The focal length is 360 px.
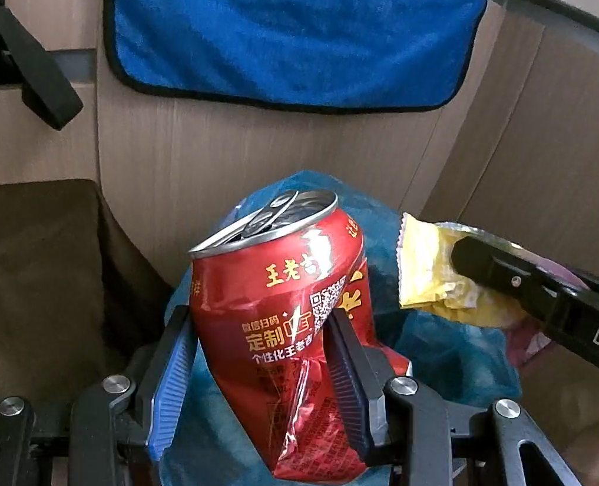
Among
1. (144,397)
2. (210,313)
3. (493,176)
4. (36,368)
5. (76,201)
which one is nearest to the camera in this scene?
(144,397)

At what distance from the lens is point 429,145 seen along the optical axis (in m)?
0.41

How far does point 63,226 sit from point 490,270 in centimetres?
28.2

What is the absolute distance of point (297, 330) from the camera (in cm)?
9.3

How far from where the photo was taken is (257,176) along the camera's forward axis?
349 mm

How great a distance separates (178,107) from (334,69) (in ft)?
0.45

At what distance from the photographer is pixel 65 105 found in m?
0.20

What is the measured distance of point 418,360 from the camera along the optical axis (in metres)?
0.28

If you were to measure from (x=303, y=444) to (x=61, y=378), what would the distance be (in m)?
0.14

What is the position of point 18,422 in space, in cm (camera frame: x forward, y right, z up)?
(5.2, -5.8, -4.0)

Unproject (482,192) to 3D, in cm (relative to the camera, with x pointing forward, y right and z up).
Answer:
(40.5, 22.9, 5.8)

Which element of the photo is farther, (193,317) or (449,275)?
(449,275)

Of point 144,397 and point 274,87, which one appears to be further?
point 274,87

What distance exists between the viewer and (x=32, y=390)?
14.4 cm

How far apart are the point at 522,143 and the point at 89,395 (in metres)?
0.43

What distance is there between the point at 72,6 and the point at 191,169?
7.08 inches

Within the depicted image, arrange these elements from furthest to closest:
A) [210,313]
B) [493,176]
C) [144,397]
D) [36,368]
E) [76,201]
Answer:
1. [493,176]
2. [76,201]
3. [36,368]
4. [210,313]
5. [144,397]

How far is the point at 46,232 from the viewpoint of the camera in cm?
22.4

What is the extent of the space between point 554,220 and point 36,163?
509 mm

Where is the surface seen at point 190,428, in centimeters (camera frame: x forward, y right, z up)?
(16.4, -5.3, -9.7)

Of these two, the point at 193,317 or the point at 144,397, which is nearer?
the point at 144,397

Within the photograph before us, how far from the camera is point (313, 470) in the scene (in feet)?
0.32

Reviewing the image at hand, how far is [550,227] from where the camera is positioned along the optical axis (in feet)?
1.06
